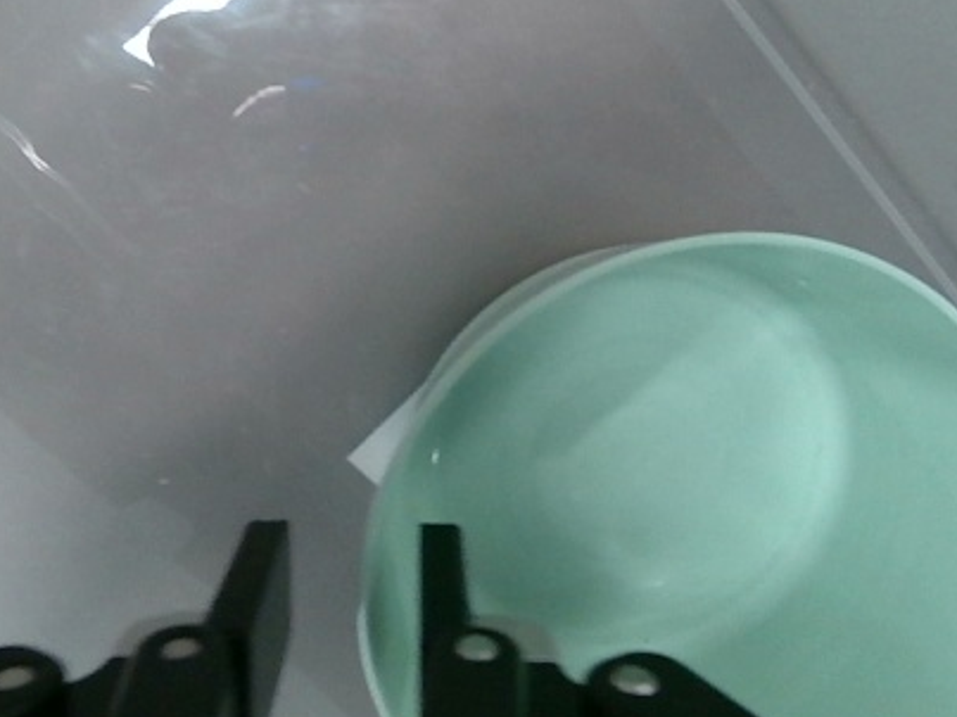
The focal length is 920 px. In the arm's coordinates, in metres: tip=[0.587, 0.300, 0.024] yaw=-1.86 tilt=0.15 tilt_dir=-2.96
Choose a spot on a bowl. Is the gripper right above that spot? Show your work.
Bowl: pixel (758, 480)
Where the gripper would land: (353, 576)
Error right in the picture ≈ 0.090 m
Error up in the picture ≈ -0.005 m (as if seen from straight overhead; perspective puts the point's pixel above the landing spot)
Picture right, in the arm's axes = (cos(yaw), sin(yaw)) = (cos(-1.86), sin(-1.86)) = (-0.285, -0.958)
Picture up, in the arm's axes = (-sin(yaw), cos(yaw)) = (0.958, -0.285)
Move = error right · picture right + error up · picture up = 0.090 · (-0.285, -0.958) + (-0.005) · (0.958, -0.285) = (-0.030, -0.085) m
Goal = tip + move = (0.587, 0.300) + (-0.030, -0.085) = (0.557, 0.215) m
Length of the move = √((-0.030)² + (-0.085)²) = 0.090 m
Lined up (within 0.02 m)? 0.090 ≥ 0.02, so no
